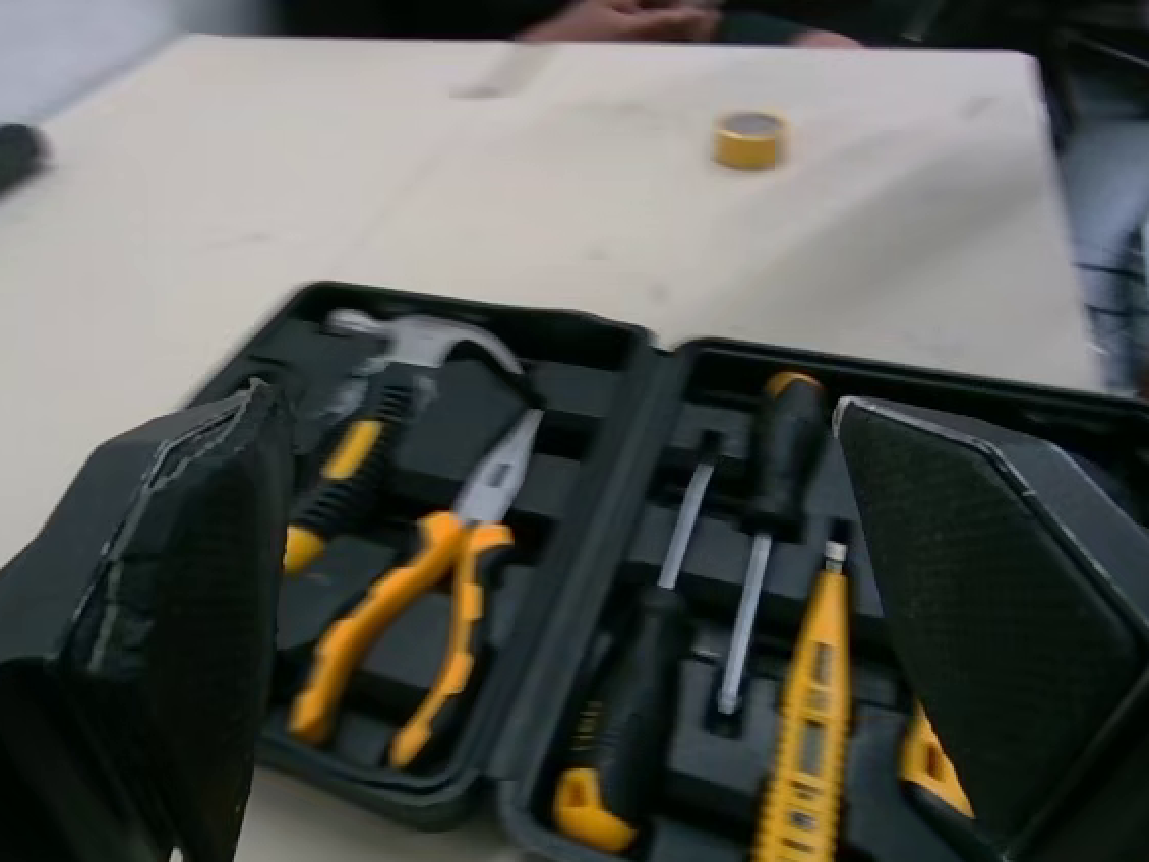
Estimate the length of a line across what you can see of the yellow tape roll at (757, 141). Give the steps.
Actual span ≈ 4.5 cm
Edge pixels: (714, 141), (785, 141)
Span in the image = 785 - 714 = 71 px
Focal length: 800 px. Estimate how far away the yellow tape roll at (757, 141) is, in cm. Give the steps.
Depth = focal length × actual span / span in the image = 800 × 4.5 / 71 = 50.7 cm
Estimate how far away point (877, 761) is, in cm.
21.4
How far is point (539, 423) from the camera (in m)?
0.320
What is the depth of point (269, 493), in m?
0.083
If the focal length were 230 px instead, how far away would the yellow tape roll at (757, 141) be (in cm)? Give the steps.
Depth = focal length × actual span / span in the image = 230 × 4.5 / 71 = 14.6 cm
